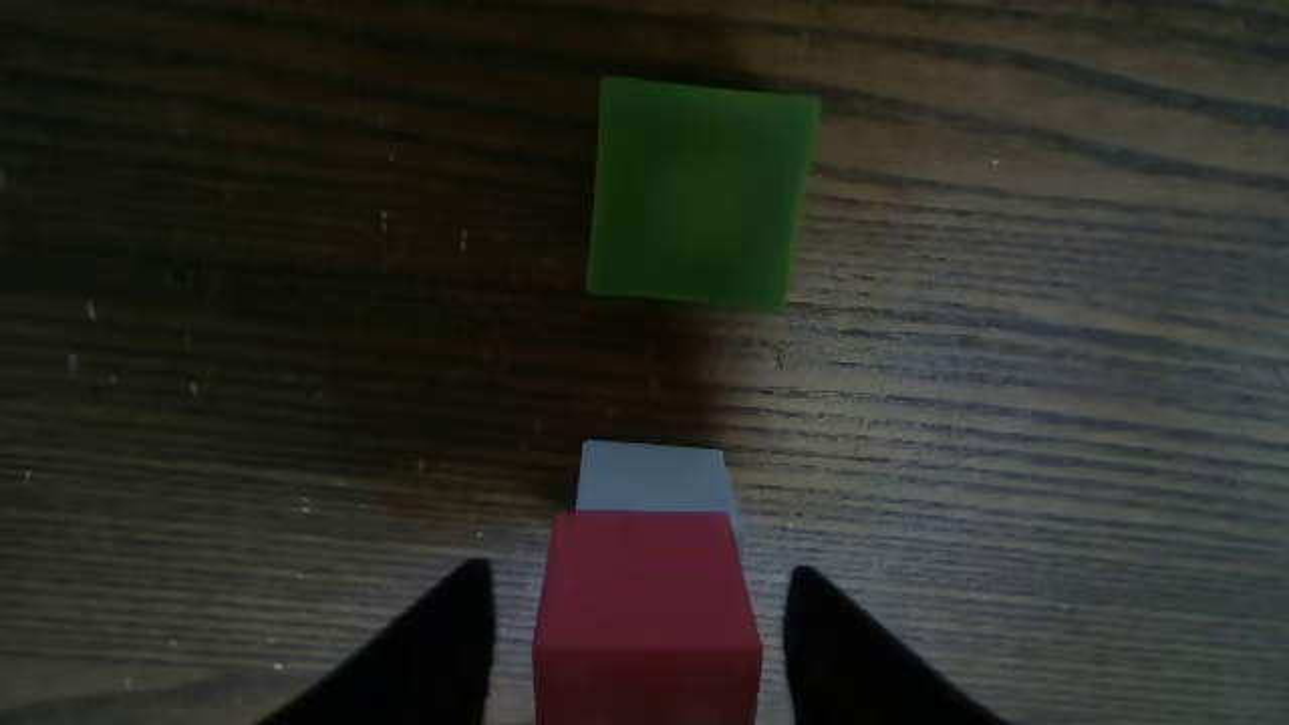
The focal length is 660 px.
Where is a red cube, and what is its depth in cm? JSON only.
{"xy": [647, 643], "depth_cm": 7.0}
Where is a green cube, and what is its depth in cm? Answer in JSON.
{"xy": [705, 148], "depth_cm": 7.7}
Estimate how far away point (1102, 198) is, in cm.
10.6
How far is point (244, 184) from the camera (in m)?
0.103
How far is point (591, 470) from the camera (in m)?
0.111
